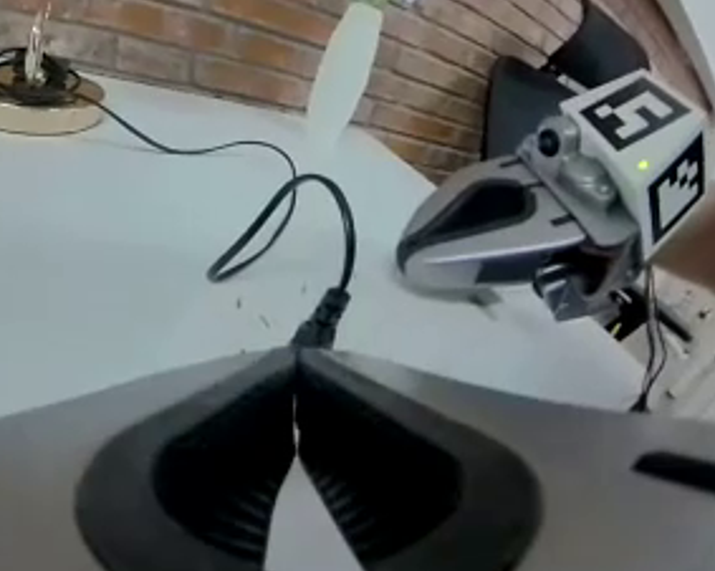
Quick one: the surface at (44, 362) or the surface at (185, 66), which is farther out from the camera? The surface at (185, 66).
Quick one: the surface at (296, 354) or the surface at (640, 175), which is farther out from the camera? The surface at (640, 175).
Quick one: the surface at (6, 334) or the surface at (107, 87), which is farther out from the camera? The surface at (107, 87).
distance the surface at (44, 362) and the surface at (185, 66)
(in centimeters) 51.3 cm.
